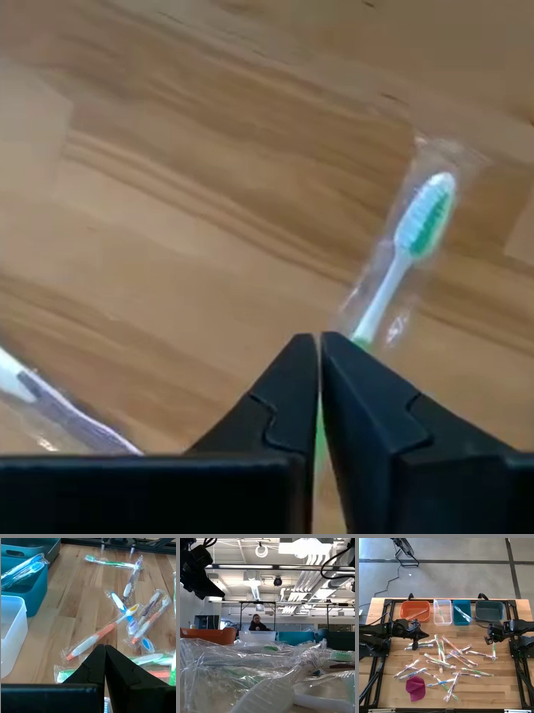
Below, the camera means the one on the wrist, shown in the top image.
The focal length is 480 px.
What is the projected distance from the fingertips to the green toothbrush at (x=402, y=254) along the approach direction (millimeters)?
Close to 70 millimeters.
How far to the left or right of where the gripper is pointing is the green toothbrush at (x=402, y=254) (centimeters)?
It comes to 3.4 centimeters to the right.
